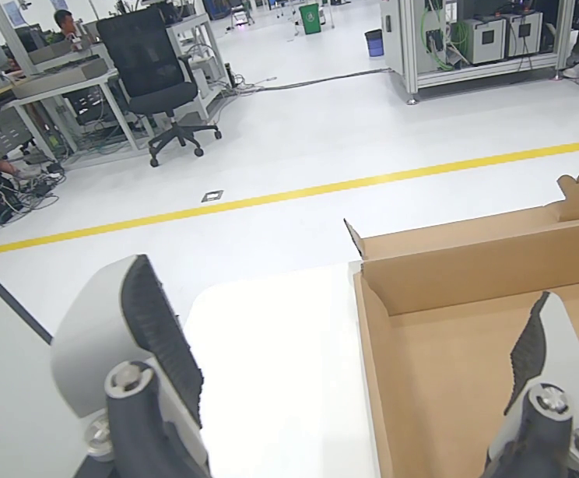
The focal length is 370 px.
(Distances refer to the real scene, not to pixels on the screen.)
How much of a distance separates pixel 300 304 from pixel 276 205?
1743 millimetres

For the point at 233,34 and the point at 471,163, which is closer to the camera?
the point at 471,163

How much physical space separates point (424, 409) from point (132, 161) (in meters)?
3.447

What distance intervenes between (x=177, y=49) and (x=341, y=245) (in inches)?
94.40

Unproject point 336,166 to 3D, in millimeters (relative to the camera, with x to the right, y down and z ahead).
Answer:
(298, -450, 2368)

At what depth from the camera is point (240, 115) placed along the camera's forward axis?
3.651 metres

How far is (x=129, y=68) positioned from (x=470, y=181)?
265.6 cm

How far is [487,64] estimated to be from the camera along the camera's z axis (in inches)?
109.78

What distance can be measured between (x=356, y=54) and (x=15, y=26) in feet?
12.553

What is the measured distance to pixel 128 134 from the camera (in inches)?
136.38

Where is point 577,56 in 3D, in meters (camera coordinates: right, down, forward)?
(2.267, -1.470, 2.706)

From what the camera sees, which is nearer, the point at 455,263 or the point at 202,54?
the point at 455,263

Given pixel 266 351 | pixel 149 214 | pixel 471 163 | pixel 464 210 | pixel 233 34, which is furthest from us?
pixel 233 34

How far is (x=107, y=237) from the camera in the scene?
2364 millimetres

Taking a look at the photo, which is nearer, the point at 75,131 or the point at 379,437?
the point at 379,437

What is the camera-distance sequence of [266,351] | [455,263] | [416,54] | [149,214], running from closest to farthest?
[455,263]
[266,351]
[149,214]
[416,54]

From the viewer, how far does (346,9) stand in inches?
236.25

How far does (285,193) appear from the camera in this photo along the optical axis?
225.1 cm

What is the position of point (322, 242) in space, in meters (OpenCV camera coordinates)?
(0.159, 0.017, 1.777)

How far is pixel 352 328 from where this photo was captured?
1.310ft

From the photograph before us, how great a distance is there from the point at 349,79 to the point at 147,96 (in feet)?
6.271

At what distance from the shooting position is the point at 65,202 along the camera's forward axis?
301.4 centimetres

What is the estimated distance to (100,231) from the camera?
2.460 meters
